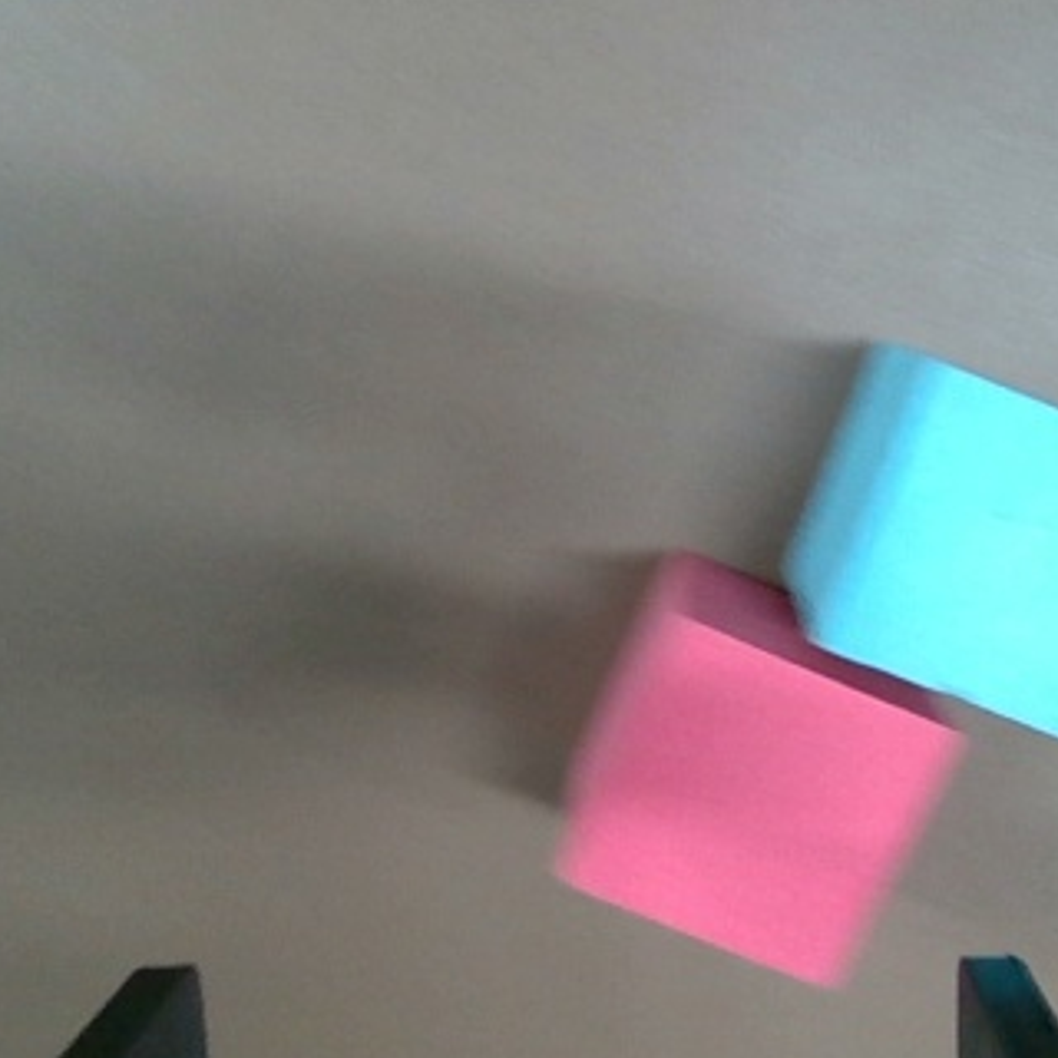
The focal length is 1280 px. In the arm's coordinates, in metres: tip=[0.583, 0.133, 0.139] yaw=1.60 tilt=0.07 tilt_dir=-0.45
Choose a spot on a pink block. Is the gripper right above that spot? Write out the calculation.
Pink block: pixel (762, 778)
Going straight down, the gripper lands at: (622, 745)
Offset right in the image: about 0.027 m
Offset up in the image: about -0.006 m
Image right, in the arm's axes = (cos(yaw), sin(yaw)) = (cos(1.60), sin(1.60)) = (-0.029, 1.000)
Image up, in the arm's axes = (-sin(yaw), cos(yaw)) = (-1.000, -0.029)
Move = offset right * image right + offset up * image up = 0.027 * (-0.029, 1.000) + (-0.006) * (-1.000, -0.029) = (0.005, 0.027) m
Target = tip + move = (0.583, 0.133) + (0.005, 0.027) = (0.588, 0.160) m
Distance to move = sqrt(0.005^2 + 0.027^2) = 0.027 m
Lined up (within 0.02 m)? 0.027 >= 0.02, so no
